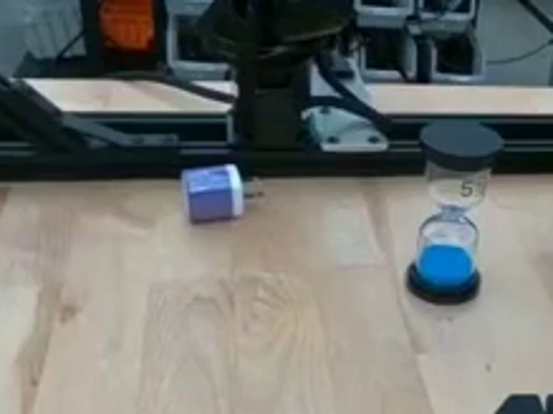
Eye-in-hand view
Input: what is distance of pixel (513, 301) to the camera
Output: Its depth is about 18.7 inches.
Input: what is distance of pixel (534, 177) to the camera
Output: Its depth is about 24.4 inches.
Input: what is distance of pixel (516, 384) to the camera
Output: Its depth is about 16.2 inches.
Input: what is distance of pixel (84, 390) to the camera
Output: Its depth is about 16.5 inches.
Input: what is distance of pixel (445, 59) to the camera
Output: Its depth is about 90.9 inches.
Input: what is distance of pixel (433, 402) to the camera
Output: Its depth is about 15.8 inches.
